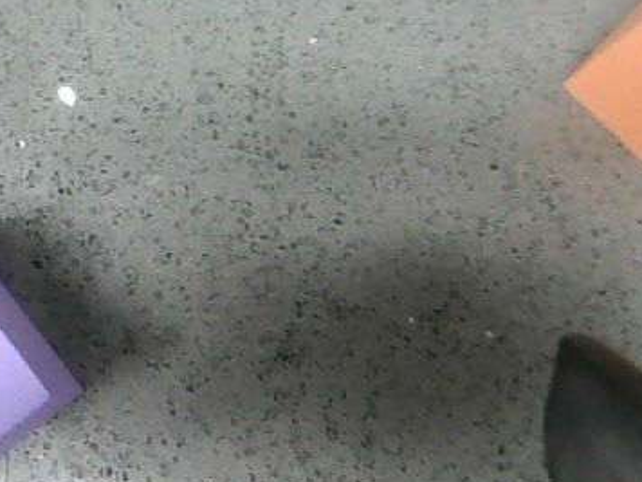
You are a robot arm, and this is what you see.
### Let me know the depth of the spot at pixel [376, 452]. Answer in mm. A rough figure will do. Number only.
282

### Distance of the spot at pixel [184, 369] relative to the spot at pixel [294, 56], in mm? A rough figure will do. Number only.
108

### Based on this photo, what's the distance between the spot at pixel [339, 370] and the spot at pixel [376, 452], in mm? A rough figure will do. Number only.
26

### Estimate the distance between the camera and the spot at pixel [184, 369]. Answer in mm. A rough figure will do. Number only.
277

### Is the spot at pixel [401, 213] more than 370mm from where the picture was taken?
no

### How much distance separates the camera from the spot at pixel [608, 228], in mm? A rough figure will do. Number only.
302

### distance from camera to the spot at pixel [339, 370], in mm? A rough figure will do. Number only.
284

### Guess how far the spot at pixel [294, 56] is from the lens. Answer in mm. A rough figure will do. Number only.
295

